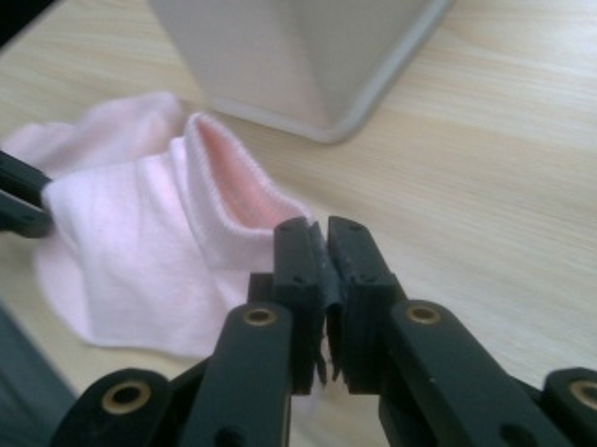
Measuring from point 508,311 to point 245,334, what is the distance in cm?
10.7

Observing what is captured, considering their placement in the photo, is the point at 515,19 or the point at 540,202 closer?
the point at 540,202

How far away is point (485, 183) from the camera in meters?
0.17

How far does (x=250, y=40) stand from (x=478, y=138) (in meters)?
0.11

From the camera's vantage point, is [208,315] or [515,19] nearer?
[208,315]

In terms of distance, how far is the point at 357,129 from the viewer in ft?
0.66

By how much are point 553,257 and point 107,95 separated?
0.960 ft

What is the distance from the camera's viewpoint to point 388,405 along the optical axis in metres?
0.07

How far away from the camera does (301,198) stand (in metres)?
0.19

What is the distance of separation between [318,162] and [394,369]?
136 millimetres

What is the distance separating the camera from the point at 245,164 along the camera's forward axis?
17.6 centimetres

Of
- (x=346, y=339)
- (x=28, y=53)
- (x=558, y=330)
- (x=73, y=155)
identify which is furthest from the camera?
(x=28, y=53)

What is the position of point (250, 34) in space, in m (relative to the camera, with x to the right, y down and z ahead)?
(-0.020, -0.081, 0.171)

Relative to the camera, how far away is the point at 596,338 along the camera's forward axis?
12.6 cm

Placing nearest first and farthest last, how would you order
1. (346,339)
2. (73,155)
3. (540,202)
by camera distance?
(346,339), (540,202), (73,155)

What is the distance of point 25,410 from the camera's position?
0.771 ft

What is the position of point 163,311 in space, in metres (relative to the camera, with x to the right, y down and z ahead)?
(-0.058, 0.038, 0.170)

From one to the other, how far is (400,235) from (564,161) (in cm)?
6.9

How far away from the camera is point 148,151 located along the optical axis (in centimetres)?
23.2

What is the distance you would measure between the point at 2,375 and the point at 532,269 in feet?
0.98

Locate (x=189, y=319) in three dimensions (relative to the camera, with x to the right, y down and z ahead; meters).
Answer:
(-0.045, 0.040, 0.166)

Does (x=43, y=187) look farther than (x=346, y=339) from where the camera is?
Yes

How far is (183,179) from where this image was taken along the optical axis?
18.5 cm
